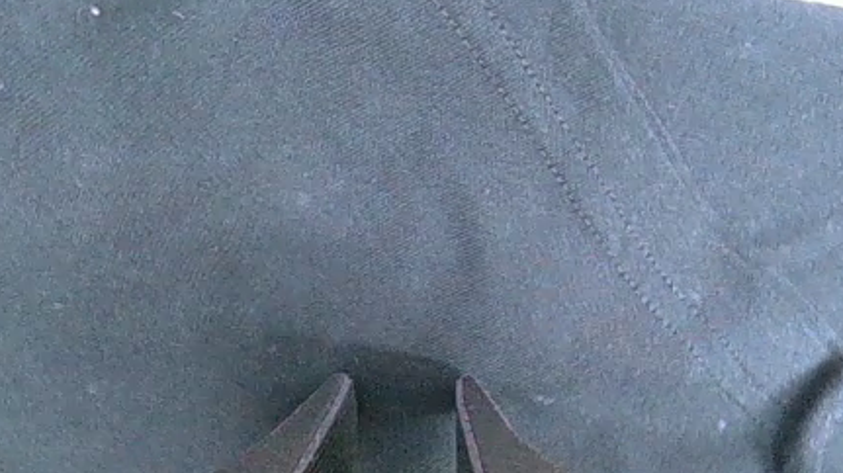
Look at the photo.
Quick check: fingertips to the black cloth @ (192, 114), along the approach axis, how far in m?
about 0.03 metres
By how much, and which way, is the black cloth @ (192, 114) off to the side of the gripper in m?
left by 0.04 metres
